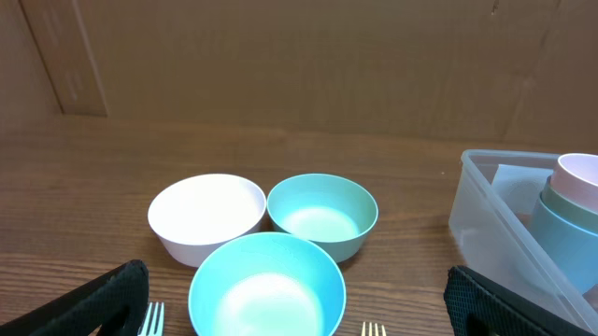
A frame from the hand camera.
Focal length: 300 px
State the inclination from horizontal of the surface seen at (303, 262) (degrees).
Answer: 71°
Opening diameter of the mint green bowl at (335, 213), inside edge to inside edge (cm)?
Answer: 10.9 cm
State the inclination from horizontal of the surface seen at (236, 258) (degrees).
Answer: 73°
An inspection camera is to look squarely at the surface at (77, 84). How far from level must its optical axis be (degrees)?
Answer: 1°
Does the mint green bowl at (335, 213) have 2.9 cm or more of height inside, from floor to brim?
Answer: yes
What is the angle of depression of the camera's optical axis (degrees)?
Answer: 30°
